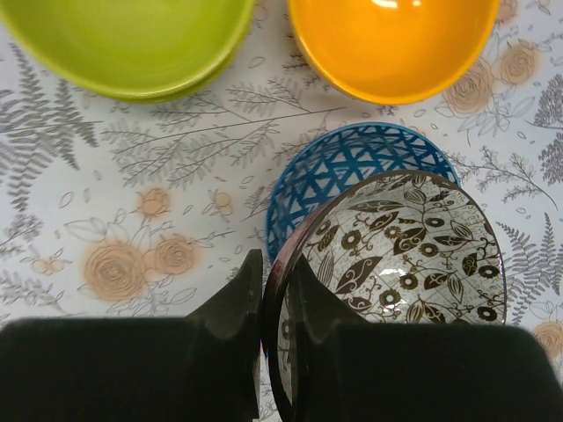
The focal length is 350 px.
Is pixel (x=399, y=258) farther from the camera than pixel (x=149, y=130), or is it the other way around?
pixel (x=149, y=130)
Length of the straight line joining pixel (x=149, y=130) and pixel (x=401, y=68)? [centimetres] Just the number.
16.0
What distance separates pixel (x=4, y=105) from the camera? [centimetres] Just the number.
20.5
Estimate how far from the lens pixel (x=380, y=58) is. [centimetres] Just the number.
21.0
Find the real distance, not the image one, between pixel (x=380, y=58) and pixel (x=4, y=105). [centimetres] Just the number.
22.9
I want to know how far pixel (x=224, y=241) is from the camera. [centimetres] Just the number.
24.2
distance from camera to pixel (x=3, y=177)? [centimetres] Just the number.
21.3
9 cm: is pixel (x=401, y=68) farther than that from the camera? Return a boolean.
True
